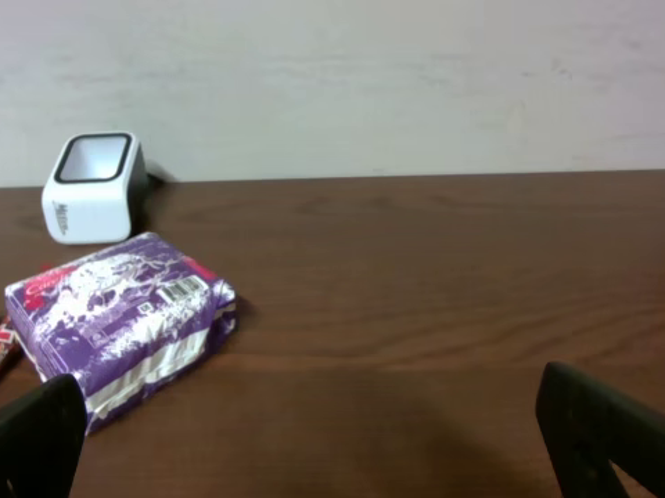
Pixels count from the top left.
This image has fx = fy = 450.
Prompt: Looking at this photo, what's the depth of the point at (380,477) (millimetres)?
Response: Approx. 251 mm.

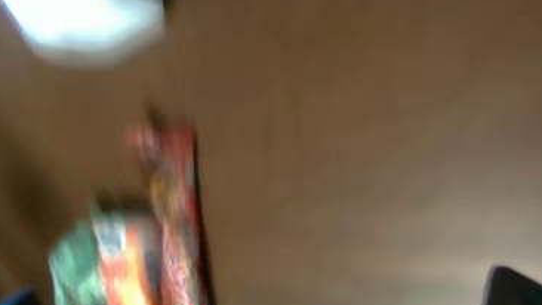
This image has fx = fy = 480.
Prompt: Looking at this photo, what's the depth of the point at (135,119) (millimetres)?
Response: Approx. 351 mm.

